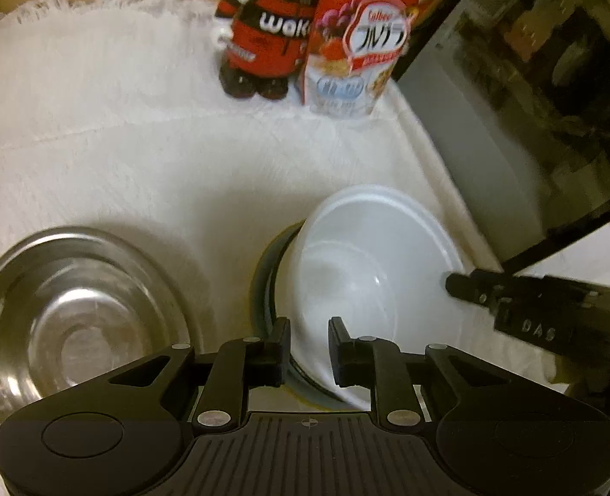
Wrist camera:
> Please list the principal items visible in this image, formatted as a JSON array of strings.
["metal bowl", "white bowl", "dark round container", "snack pouch", "red and black figure", "white cloth", "black gripper"]
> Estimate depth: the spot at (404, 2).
Its depth is about 0.306 m.
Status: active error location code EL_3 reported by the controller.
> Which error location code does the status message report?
The status message reports the error location code EL_3.
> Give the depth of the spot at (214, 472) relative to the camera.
Depth: 0.045 m.
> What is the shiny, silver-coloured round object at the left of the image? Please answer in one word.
Bowl
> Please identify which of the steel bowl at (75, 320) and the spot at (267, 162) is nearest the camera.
Going with the steel bowl at (75, 320).
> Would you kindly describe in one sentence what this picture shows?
A black robotic gripper is positioned near a tilted white bowl resting on a dark round container, with a metal bowl to the left and a colourful pouch and a red and black figure behind them on a white cloth.
